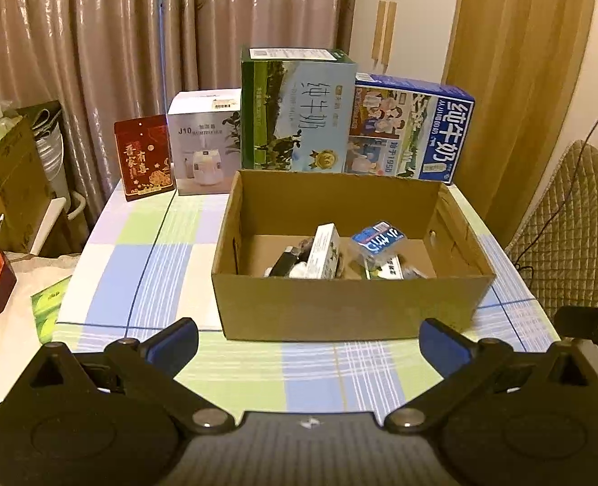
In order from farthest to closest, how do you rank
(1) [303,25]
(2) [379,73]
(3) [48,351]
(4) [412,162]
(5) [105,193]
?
(5) [105,193]
(1) [303,25]
(2) [379,73]
(4) [412,162]
(3) [48,351]

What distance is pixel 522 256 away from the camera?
0.920 m

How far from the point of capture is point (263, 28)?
1.171 m

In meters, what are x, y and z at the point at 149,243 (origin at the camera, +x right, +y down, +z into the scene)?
(-0.257, 0.000, 0.543)

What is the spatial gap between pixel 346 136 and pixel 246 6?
3.160ft

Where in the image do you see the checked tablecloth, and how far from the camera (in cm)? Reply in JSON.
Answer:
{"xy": [174, 269], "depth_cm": 50.4}

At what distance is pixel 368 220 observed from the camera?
554 mm

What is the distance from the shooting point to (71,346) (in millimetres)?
379

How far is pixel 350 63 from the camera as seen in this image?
0.515 m

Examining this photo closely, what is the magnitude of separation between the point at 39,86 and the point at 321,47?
4.510 ft

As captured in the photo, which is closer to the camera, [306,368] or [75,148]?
[306,368]

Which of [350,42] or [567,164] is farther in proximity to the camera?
[350,42]

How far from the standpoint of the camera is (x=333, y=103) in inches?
22.16

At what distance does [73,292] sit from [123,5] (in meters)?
1.258

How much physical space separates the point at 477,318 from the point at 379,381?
0.199 meters

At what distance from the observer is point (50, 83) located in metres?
1.125

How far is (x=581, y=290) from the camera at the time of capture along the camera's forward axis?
2.224ft

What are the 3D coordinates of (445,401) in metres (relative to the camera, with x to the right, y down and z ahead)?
(0.032, 0.035, 0.064)
